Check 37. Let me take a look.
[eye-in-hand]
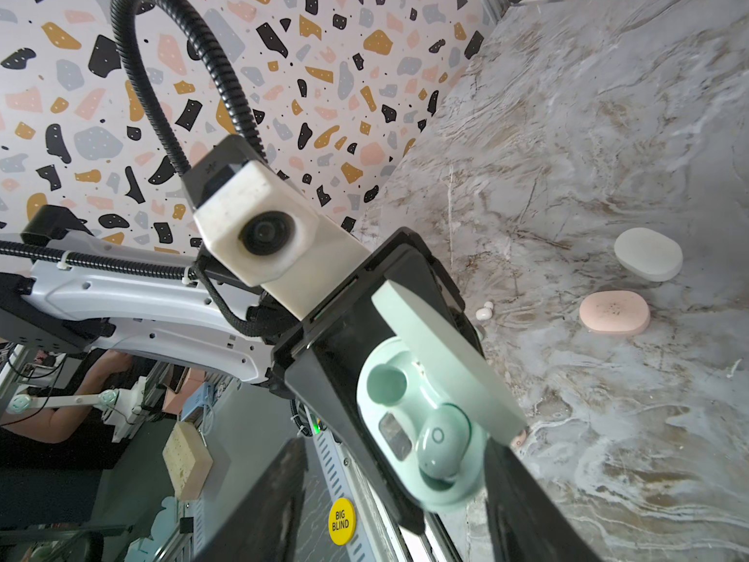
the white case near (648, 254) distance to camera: 13.0in.
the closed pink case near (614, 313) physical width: 1.7in.
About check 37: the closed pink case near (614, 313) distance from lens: 12.8in.
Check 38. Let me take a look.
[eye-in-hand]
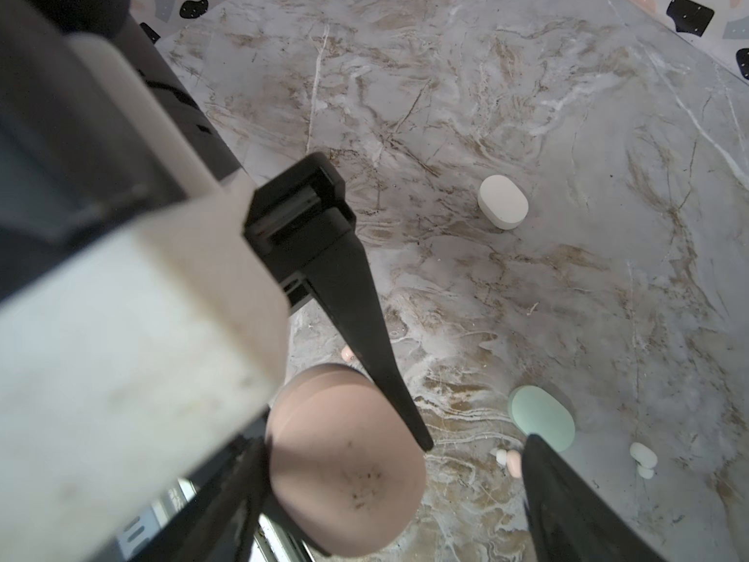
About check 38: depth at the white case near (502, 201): 14.1in.
